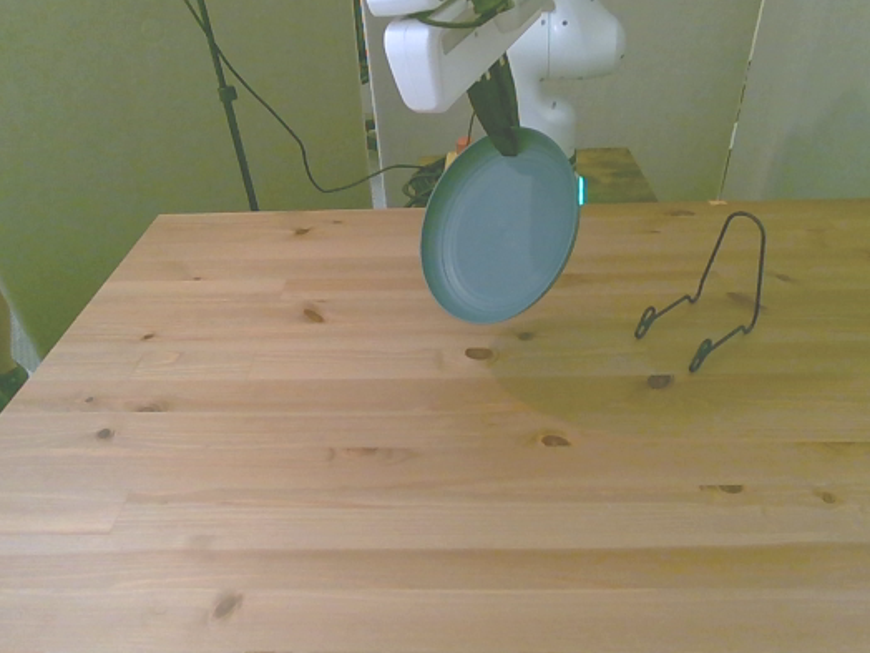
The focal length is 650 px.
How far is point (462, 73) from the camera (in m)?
0.557
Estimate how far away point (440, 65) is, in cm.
53.2
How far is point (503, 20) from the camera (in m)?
0.595
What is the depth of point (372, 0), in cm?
51.3
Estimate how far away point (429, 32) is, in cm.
50.6
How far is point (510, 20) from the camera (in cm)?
60.3
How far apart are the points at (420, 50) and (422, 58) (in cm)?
0.7
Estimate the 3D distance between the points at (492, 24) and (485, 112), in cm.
8.1
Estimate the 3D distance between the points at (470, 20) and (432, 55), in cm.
6.4
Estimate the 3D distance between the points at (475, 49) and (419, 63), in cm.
7.6
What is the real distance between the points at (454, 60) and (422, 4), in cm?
6.5
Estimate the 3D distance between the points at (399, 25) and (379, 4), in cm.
2.3
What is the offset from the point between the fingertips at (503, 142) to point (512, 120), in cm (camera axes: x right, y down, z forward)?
0.7, -1.9, -1.4
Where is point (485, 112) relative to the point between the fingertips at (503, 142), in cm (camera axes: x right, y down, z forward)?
-2.0, -2.3, -3.3
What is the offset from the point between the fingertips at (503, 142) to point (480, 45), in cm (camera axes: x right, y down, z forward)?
-2.8, -7.0, -8.3
